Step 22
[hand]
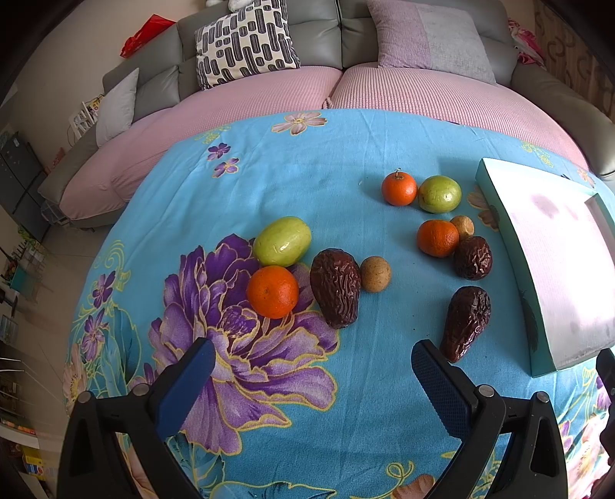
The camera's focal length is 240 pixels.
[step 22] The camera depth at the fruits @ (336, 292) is 151 mm.
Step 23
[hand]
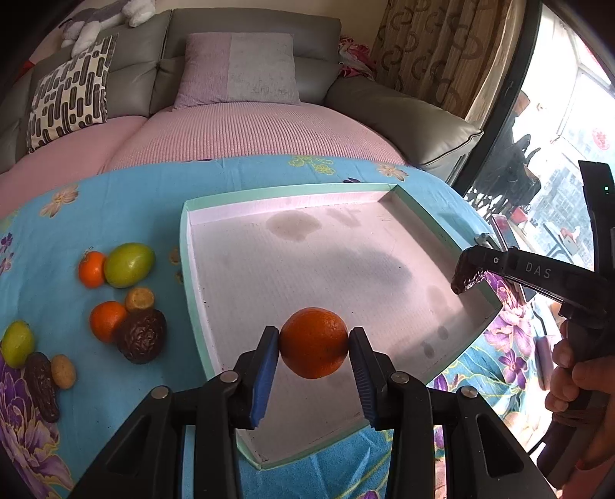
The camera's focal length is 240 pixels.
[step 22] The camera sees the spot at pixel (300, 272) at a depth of 191 mm.
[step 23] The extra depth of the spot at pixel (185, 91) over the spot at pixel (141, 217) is 251 mm.
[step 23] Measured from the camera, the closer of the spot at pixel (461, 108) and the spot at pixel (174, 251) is the spot at pixel (174, 251).
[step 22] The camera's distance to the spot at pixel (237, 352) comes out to 164 mm.
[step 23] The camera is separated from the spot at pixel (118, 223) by 197 mm.
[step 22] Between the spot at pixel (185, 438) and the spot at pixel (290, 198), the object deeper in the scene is the spot at pixel (290, 198).
